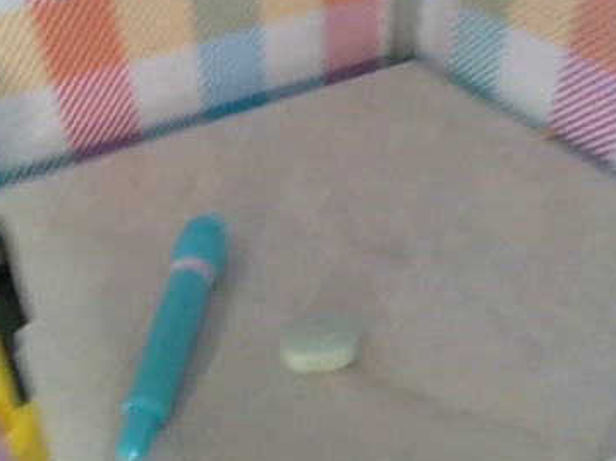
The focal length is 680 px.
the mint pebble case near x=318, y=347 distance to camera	49 centimeters
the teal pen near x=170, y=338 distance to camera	49 centimeters
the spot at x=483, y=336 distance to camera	52 centimeters
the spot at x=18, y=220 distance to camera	66 centimeters
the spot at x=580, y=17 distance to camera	70 centimeters
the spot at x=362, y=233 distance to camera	63 centimeters
